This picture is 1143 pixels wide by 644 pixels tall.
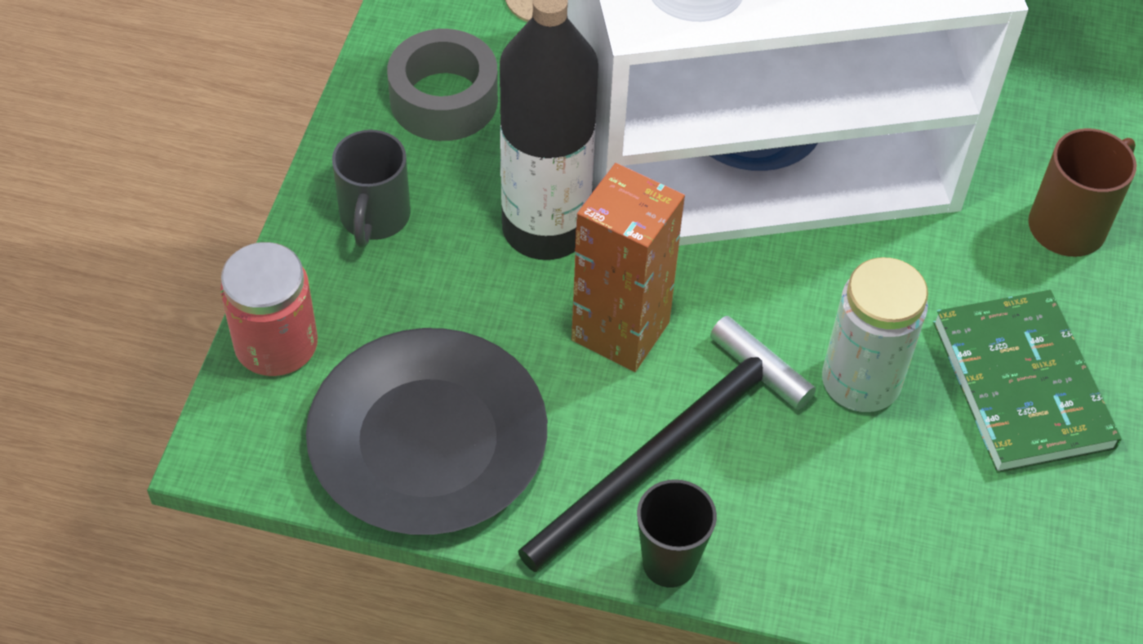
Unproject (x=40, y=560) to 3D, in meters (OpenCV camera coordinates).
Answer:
(-0.736, 0.330, 2.420)

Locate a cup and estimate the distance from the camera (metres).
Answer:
[674,525], 1.523 metres

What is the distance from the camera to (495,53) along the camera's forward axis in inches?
73.72

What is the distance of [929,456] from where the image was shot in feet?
5.250

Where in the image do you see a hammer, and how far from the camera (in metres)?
(673, 437), 1.577 metres

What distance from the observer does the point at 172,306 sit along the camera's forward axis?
266.7 cm

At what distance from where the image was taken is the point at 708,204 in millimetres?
1743

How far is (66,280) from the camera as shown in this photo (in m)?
2.690

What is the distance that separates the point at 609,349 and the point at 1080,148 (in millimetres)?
510

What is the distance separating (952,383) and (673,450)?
0.281 meters

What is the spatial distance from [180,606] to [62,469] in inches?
11.35

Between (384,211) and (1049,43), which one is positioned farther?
(1049,43)

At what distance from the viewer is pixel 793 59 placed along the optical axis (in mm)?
1675

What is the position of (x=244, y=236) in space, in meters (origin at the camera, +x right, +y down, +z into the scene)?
(-0.515, -0.134, 2.747)

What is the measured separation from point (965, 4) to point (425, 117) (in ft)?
1.818

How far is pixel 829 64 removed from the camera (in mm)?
1671

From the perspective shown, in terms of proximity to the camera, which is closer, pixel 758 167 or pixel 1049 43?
pixel 758 167

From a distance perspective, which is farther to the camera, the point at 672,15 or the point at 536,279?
the point at 536,279

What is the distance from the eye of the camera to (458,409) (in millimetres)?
1612
